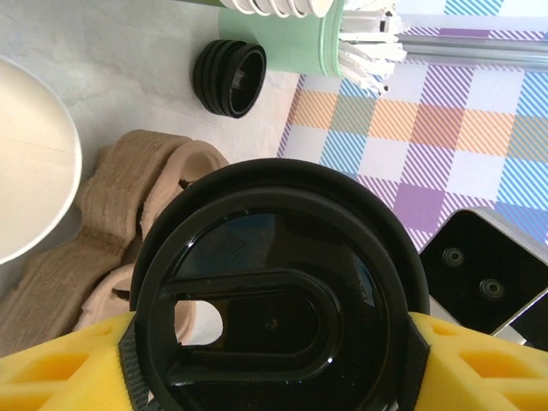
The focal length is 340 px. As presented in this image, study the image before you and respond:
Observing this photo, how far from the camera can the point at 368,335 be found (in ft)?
0.28

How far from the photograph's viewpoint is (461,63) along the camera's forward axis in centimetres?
69.2

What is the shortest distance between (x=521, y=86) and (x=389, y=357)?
78.4cm

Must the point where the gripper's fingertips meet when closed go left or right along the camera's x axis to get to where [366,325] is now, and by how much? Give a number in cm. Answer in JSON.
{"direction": "right", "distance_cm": 2.4}

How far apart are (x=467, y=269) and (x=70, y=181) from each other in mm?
189

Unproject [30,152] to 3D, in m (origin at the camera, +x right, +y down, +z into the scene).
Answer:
(-0.121, -0.027, 0.169)

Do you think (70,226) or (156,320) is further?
(70,226)

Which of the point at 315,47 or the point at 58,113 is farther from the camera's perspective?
the point at 315,47

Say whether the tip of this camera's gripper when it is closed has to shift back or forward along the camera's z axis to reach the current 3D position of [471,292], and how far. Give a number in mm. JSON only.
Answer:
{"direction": "forward", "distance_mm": 45}

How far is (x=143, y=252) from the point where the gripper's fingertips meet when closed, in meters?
0.04

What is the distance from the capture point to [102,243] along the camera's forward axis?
9.86 inches

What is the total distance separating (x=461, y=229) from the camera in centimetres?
13.9

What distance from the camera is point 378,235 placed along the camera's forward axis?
9.3 cm

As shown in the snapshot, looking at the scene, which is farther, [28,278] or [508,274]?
[28,278]

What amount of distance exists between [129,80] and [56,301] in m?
0.21

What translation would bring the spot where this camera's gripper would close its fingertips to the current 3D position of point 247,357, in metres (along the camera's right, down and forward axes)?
(-0.007, 0.004, -0.005)

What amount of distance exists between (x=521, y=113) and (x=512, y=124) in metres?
0.03

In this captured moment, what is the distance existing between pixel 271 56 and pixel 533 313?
396 millimetres

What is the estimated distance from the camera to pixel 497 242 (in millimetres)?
131

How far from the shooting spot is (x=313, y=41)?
0.39 m

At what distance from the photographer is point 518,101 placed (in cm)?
65.0

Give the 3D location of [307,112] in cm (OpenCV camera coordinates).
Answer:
(9.1, -22.1, 78.8)

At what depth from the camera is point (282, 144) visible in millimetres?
794

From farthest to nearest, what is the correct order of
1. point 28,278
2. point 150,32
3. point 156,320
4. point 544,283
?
point 150,32 → point 28,278 → point 544,283 → point 156,320

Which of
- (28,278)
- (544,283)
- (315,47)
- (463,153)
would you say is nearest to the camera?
(544,283)

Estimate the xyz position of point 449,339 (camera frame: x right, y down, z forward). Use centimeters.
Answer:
(4.0, 2.9, 7.3)
